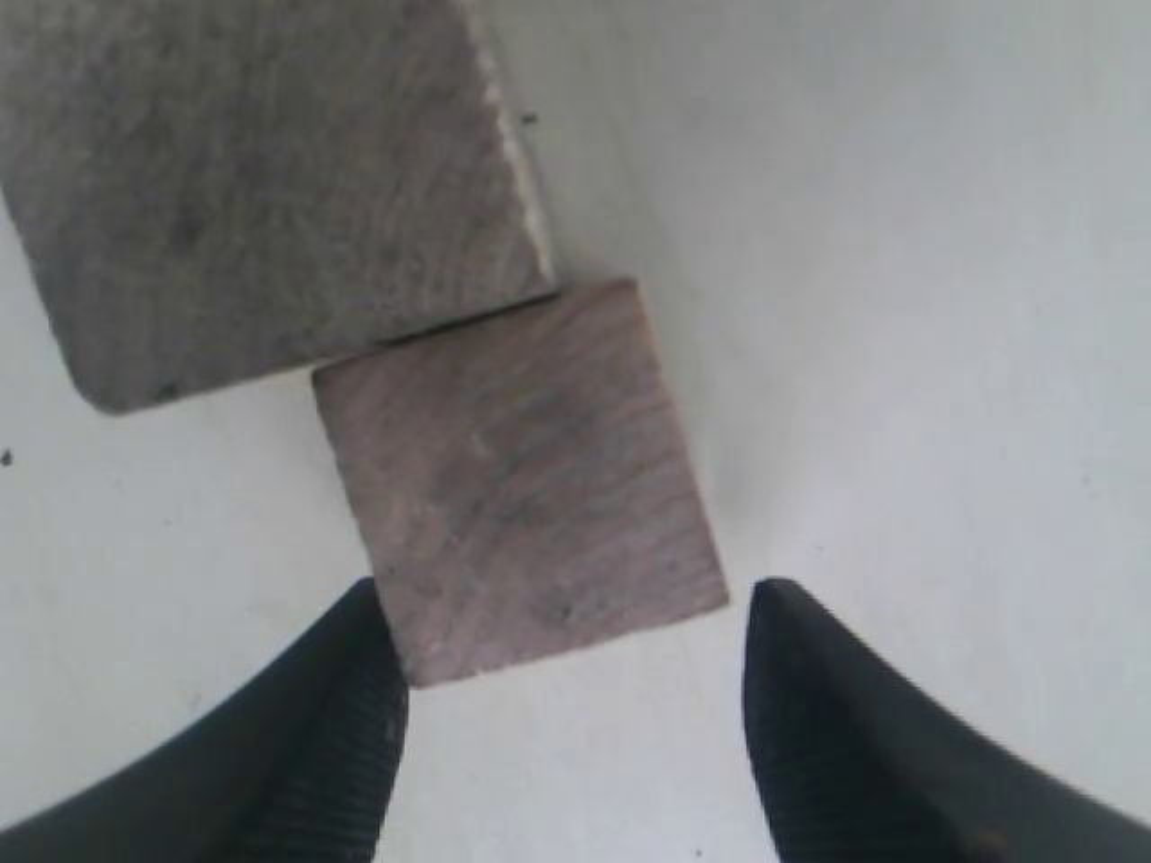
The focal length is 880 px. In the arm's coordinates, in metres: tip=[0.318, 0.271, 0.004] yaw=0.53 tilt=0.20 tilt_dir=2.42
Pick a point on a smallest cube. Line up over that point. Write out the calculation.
Smallest cube: pixel (522, 486)
Where the gripper would land: (589, 580)
Offset right in the picture ≈ -0.006 m
Offset up in the picture ≈ 0.027 m
Picture right, in the arm's axes = (cos(yaw), sin(yaw)) = (cos(0.53), sin(0.53)) = (0.863, 0.506)
Picture up, in the arm's axes = (-sin(yaw), cos(yaw)) = (-0.506, 0.863)
Move = offset right · picture right + offset up · picture up = -0.006 · (0.863, 0.506) + 0.027 · (-0.506, 0.863) = (-0.019, 0.020) m
Target = tip + move = (0.318, 0.271) + (-0.019, 0.020) = (0.299, 0.291) m
Distance to move = √((-0.019)² + 0.020²) = 0.028 m
Lined up already (within 0.02 m)? 0.028 ≥ 0.02, so no
